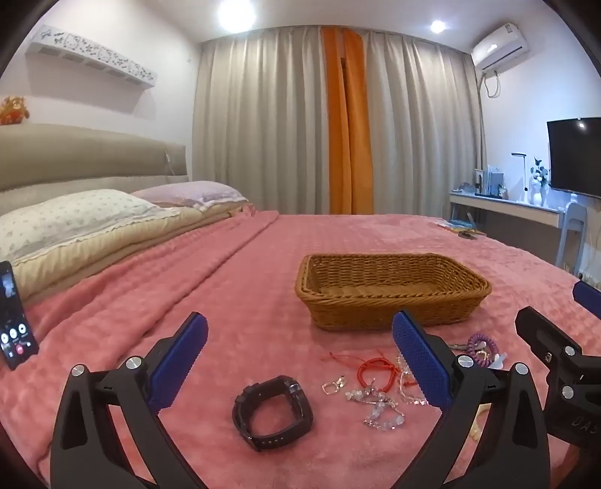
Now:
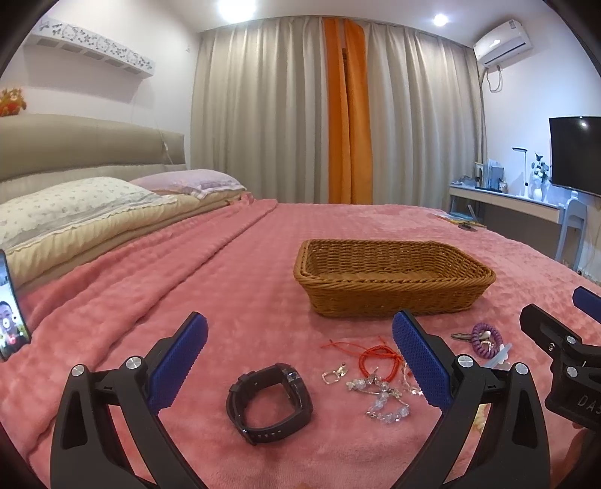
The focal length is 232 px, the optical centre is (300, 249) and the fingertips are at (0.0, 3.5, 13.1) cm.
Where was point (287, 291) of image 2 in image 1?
[289, 305]
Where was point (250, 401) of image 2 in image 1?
[255, 410]
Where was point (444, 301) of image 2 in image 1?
[442, 313]
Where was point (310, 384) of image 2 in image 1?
[311, 394]
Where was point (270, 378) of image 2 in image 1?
[273, 390]
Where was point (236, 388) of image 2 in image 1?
[241, 398]
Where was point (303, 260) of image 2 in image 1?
[304, 275]
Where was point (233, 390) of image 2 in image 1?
[239, 400]
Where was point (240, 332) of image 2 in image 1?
[245, 345]
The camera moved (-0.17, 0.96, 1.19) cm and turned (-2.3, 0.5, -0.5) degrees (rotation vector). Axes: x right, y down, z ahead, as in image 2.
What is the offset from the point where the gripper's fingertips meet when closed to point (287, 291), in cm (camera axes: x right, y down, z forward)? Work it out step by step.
Same point in image 1: (289, 305)
Lens distortion: small
Without the rotation = (289, 305) rotated by (2.3, -0.5, 0.5) degrees = (287, 295)
Shift in y = 295 - 291 = 4 px, too small to triangulate
Estimated depth ≈ 35.7 cm
Right of the camera ≈ -1.9 cm
Down from the camera ≈ 6.6 cm
Offset = (right, down, depth) - fingertips = (-1.9, 6.6, 35.7) - (0.0, 3.5, 13.1) = (-1.9, 3.1, 22.6) cm
Between the fingers? no
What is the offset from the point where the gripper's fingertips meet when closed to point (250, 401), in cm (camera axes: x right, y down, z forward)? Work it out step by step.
Same point in image 1: (255, 410)
Lens distortion: too large to triangulate
Estimated depth ≈ 16.0 cm
Right of the camera ≈ -4.2 cm
Down from the camera ≈ 12.7 cm
Offset = (right, down, depth) - fingertips = (-4.2, 12.7, 16.0) - (0.0, 3.5, 13.1) = (-4.2, 9.2, 2.9) cm
Between the fingers? no
